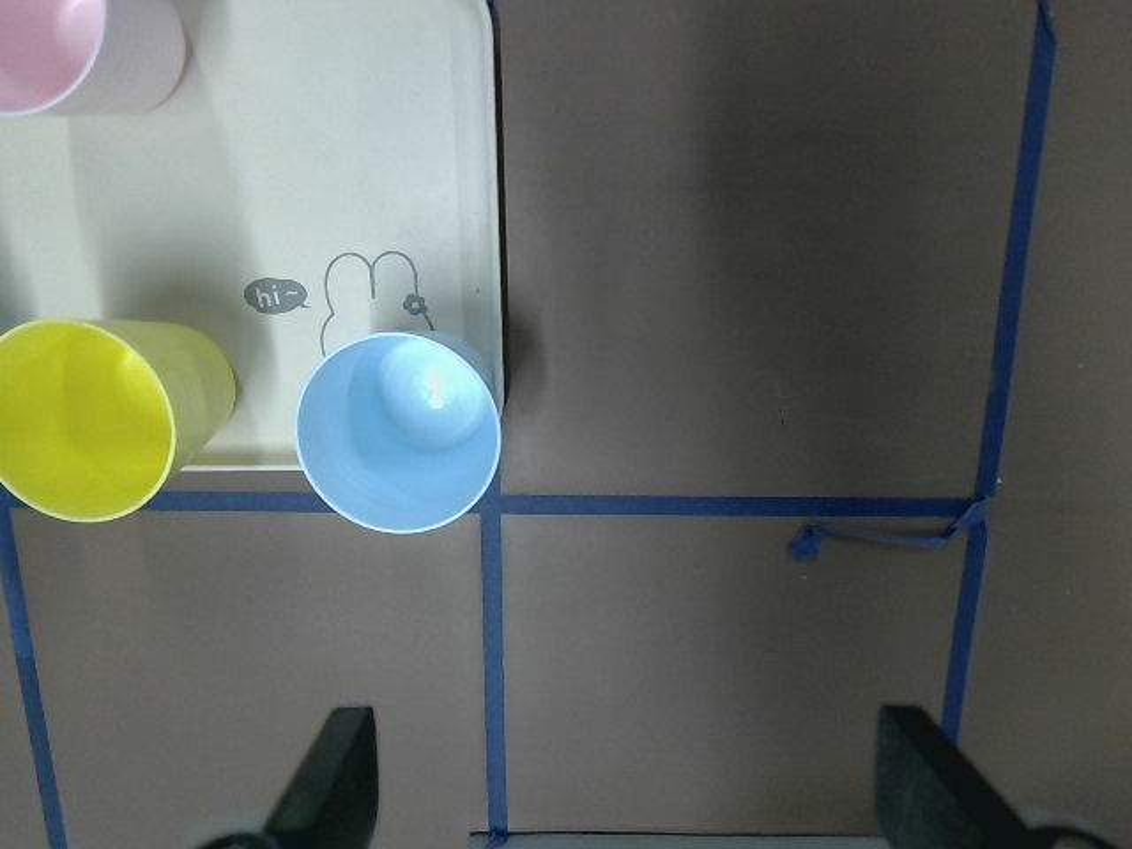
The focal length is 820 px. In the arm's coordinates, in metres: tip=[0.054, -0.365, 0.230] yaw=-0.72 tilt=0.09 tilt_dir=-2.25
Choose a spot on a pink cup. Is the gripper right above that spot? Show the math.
Pink cup: at (96, 71)
Where the gripper would land: (597, 446)
Error right in the image ≈ -0.168 m
Error up in the image ≈ 0.154 m
Image right, in the arm's axes = (cos(yaw), sin(yaw)) = (cos(-0.72), sin(-0.72)) = (0.752, -0.659)
Image up, in the arm's axes = (-sin(yaw), cos(yaw)) = (0.659, 0.752)
Move = error right × image right + error up × image up = -0.168 × (0.752, -0.659) + 0.154 × (0.659, 0.752) = (-0.025, 0.227) m
New position = tip + move = (0.054, -0.365) + (-0.025, 0.227) = (0.029, -0.138) m
Length of the move = √((-0.025)² + 0.227²) = 0.228 m
Lined up (within 0.02 m)? 0.228 ≥ 0.02, so no
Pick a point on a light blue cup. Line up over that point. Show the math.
Light blue cup: at (398, 434)
Where the gripper would land: (597, 446)
Error right in the image ≈ -0.092 m
Error up in the image ≈ 0.011 m
Image right, in the arm's axes = (cos(yaw), sin(yaw)) = (cos(-0.72), sin(-0.72)) = (0.752, -0.659)
Image up, in the arm's axes = (-sin(yaw), cos(yaw)) = (0.659, 0.752)
Move = error right × image right + error up × image up = -0.092 × (0.752, -0.659) + 0.011 × (0.659, 0.752) = (-0.062, 0.069) m
New position = tip + move = (0.054, -0.365) + (-0.062, 0.069) = (-0.008, -0.296) m
Length of the move = √((-0.062)² + 0.069²) = 0.093 m
Lined up to begin with (within 0.02 m)? 0.093 ≥ 0.02, so no
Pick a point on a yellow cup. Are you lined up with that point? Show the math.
Yellow cup: at (112, 405)
Where the gripper would land: (597, 446)
Error right in the image ≈ -0.213 m
Error up in the image ≈ 0.030 m
Image right, in the arm's axes = (cos(yaw), sin(yaw)) = (cos(-0.72), sin(-0.72)) = (0.752, -0.659)
Image up, in the arm's axes = (-sin(yaw), cos(yaw)) = (0.659, 0.752)
Move = error right × image right + error up × image up = -0.213 × (0.752, -0.659) + 0.030 × (0.659, 0.752) = (-0.140, 0.163) m
New position = tip + move = (0.054, -0.365) + (-0.140, 0.163) = (-0.086, -0.202) m
Length of the move = √((-0.140)² + 0.163²) = 0.215 m
Lined up (within 0.02 m)? 0.215 ≥ 0.02, so no
